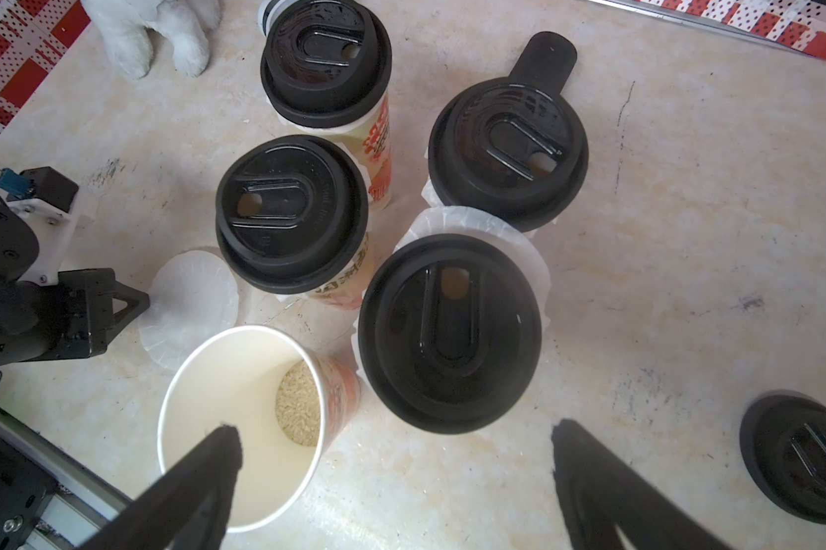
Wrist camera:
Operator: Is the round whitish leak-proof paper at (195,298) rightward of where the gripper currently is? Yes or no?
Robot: No
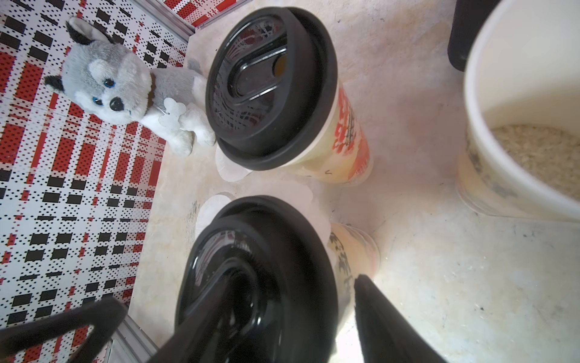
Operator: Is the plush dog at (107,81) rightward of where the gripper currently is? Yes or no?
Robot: No
